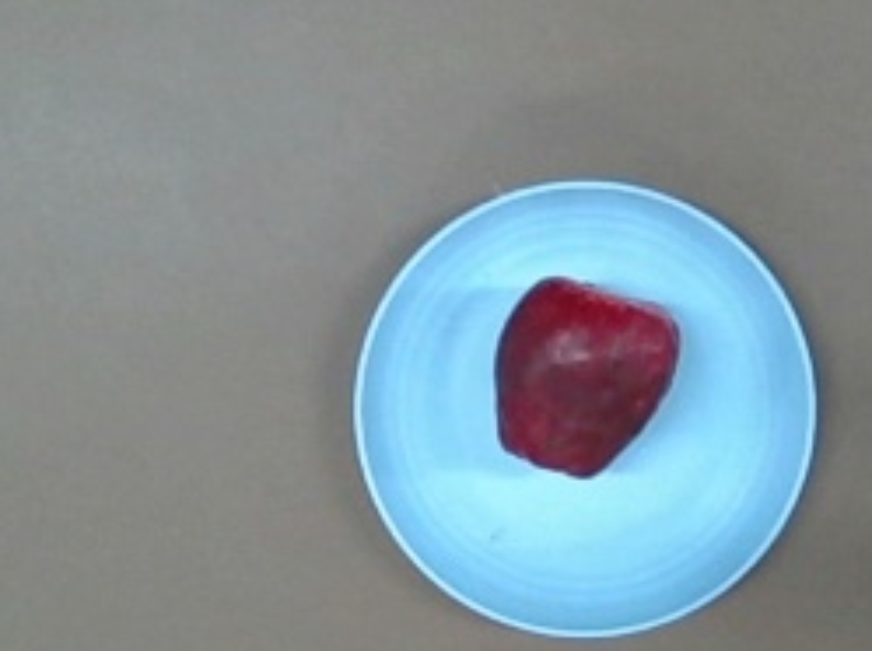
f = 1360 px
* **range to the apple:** 54.0 centimetres
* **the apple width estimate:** 6.8 centimetres
